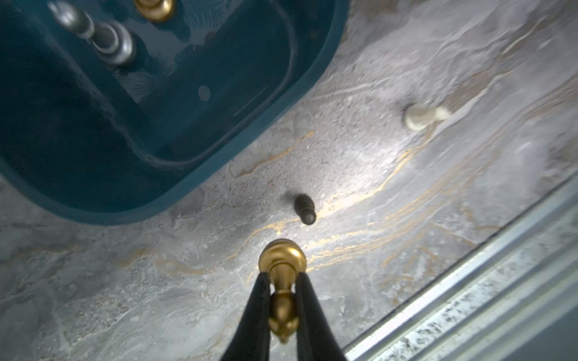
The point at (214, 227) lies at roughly 15.5 cm from the camera.
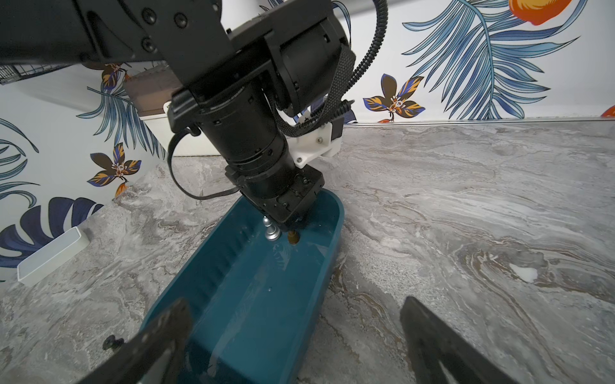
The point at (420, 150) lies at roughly 42.6 cm from the camera.
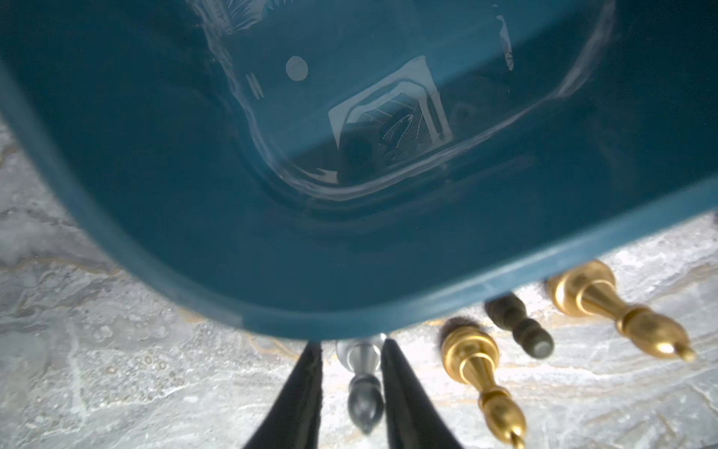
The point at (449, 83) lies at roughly 9.4 cm from the camera.
